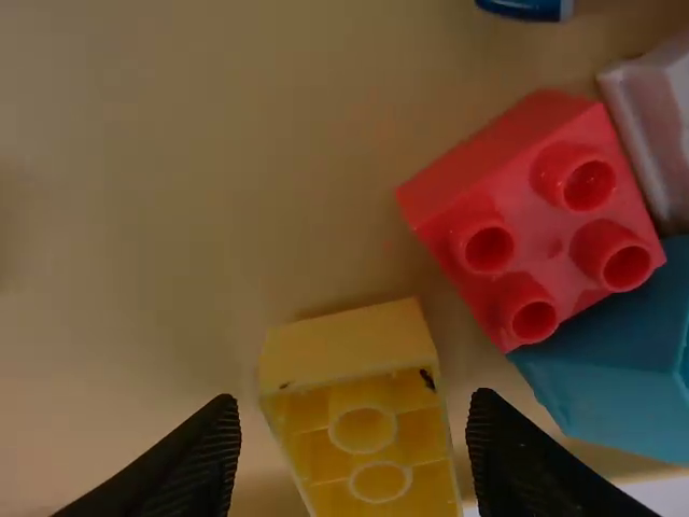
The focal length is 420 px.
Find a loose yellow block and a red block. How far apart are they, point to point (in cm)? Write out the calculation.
Loose yellow block: at (350, 349), depth: about 8.1 cm
Red block: at (549, 215), depth: about 6.5 cm
Offset across the image: about 3.9 cm
Depth offset = 8.1 - 6.5 = 1.6 cm
Distance = sqrt(offset across the image^2 + depth offset^2) = sqrt(3.9^2 + 1.6^2) = 4.2 cm
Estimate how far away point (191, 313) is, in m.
0.092
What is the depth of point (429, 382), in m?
0.079
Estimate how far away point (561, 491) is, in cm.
5.6
